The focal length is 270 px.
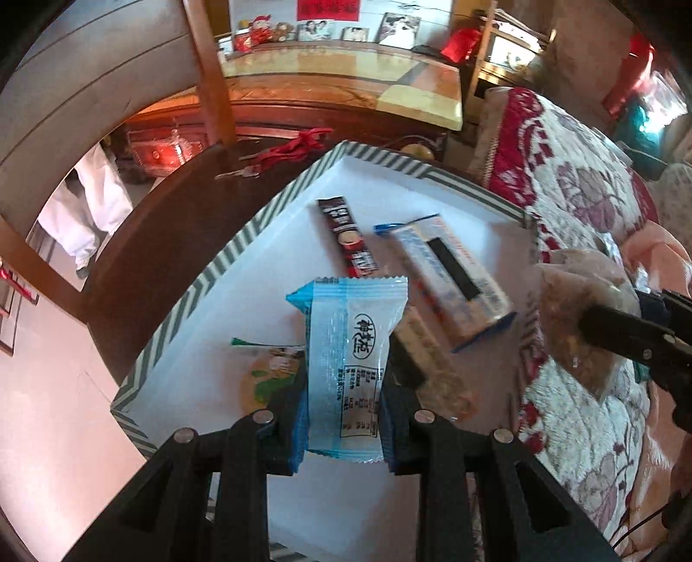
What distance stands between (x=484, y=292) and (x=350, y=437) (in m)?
0.144

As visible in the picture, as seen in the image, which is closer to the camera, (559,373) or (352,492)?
(352,492)

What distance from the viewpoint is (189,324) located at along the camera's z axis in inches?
6.58

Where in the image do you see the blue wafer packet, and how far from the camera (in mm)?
(350, 345), 97 mm

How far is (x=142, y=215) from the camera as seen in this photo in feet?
0.818

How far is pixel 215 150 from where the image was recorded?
0.315 meters

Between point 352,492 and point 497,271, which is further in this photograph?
point 497,271

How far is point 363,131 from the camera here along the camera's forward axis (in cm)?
49.0

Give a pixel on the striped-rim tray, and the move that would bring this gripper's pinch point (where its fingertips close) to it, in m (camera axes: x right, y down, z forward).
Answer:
[208,276], offset (-0.094, -0.050, 0.039)

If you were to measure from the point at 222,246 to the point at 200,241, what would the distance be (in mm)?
29

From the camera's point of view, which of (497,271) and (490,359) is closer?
(490,359)

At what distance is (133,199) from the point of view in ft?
2.896

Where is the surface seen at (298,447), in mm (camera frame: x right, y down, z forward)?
(-14, 47, 74)

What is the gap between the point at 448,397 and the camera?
13.6cm

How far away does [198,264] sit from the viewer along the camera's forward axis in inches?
8.55

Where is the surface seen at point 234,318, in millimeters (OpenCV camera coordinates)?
(-79, 15, 184)

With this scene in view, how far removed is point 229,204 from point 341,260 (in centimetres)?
14.8

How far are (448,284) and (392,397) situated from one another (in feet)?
0.388

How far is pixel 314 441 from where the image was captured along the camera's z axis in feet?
0.321
